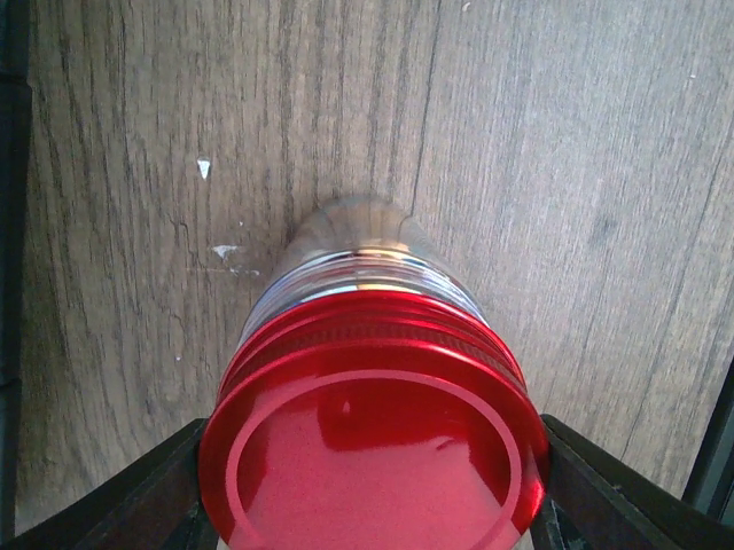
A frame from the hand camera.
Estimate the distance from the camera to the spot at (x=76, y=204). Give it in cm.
20 centimeters.

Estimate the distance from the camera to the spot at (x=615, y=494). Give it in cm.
6 centimeters.

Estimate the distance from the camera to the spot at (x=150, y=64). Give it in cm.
18 centimeters.

